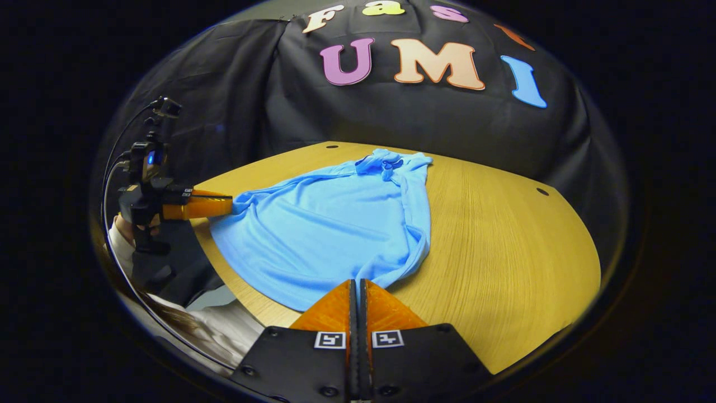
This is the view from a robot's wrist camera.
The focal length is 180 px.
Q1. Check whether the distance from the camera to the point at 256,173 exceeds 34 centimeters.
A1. yep

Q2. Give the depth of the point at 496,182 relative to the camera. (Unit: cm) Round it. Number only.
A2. 41

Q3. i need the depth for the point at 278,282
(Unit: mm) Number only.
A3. 161

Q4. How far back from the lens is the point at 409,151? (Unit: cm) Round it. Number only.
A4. 68

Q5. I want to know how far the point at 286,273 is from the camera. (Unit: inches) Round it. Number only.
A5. 7

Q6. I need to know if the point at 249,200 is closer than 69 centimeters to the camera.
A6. yep

